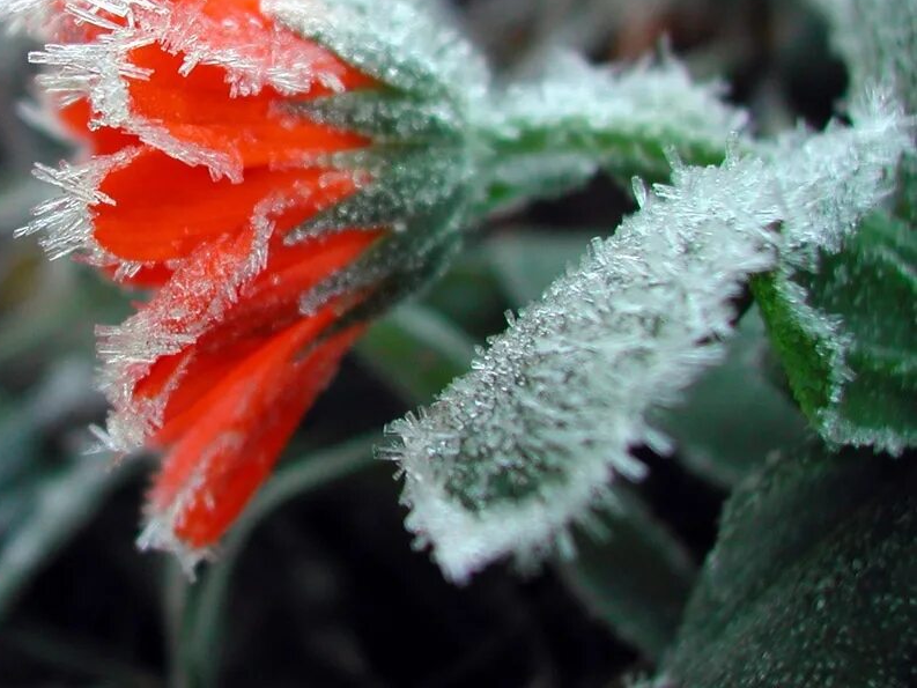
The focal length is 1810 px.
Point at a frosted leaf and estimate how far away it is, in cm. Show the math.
Location: (620, 346)
Endpoints: (419, 537), (884, 110)
Span in the image = sqrt((884 - 419)**2 + (537 - 110)**2) = 631 px
True span ~ 3.6 cm
Distance = focal length * true span / span in the image = 1810 * 3.6 / 631 = 10.3 cm
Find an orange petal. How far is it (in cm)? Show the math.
Location: (196, 202)
Endpoints: (94, 216), (353, 182)
Span in the image = sqrt((353 - 94)**2 + (216 - 182)**2) = 261 px
True span ~ 1.7 cm
Distance = focal length * true span / span in the image = 1810 * 1.7 / 261 = 11.8 cm
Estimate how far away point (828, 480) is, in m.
0.121
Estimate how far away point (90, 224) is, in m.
0.113
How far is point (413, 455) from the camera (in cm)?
10.5
